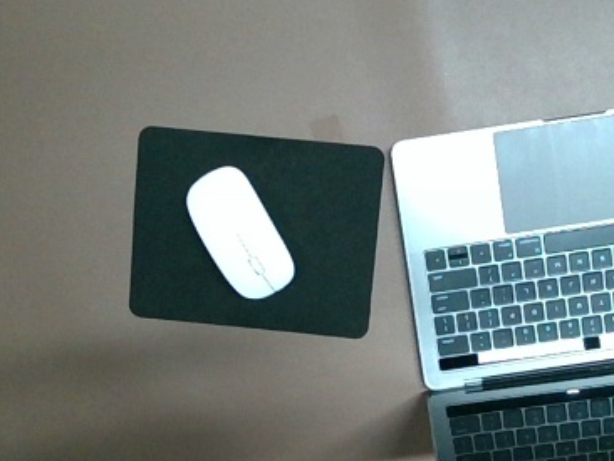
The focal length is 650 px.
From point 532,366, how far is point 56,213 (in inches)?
16.74

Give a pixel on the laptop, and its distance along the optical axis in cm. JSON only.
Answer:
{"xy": [589, 228], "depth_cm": 51.7}

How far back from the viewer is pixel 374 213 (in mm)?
544

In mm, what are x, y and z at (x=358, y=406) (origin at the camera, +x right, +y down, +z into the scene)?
(44, 152, 552)

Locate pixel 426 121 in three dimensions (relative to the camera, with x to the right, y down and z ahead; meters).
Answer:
(0.100, -0.090, 0.538)

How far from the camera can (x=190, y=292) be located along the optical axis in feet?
1.856

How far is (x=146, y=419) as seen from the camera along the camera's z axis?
0.576 meters

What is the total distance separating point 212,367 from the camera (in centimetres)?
56.7

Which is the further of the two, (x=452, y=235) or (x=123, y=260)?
(x=123, y=260)

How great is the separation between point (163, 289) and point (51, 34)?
230 mm

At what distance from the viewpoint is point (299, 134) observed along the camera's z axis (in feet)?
1.808

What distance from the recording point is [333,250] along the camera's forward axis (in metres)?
0.549

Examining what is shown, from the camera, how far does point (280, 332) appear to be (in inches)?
21.97

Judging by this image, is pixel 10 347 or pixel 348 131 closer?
pixel 348 131

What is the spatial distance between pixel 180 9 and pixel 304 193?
182 mm

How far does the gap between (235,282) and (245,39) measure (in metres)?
0.200

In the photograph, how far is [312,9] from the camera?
547 mm
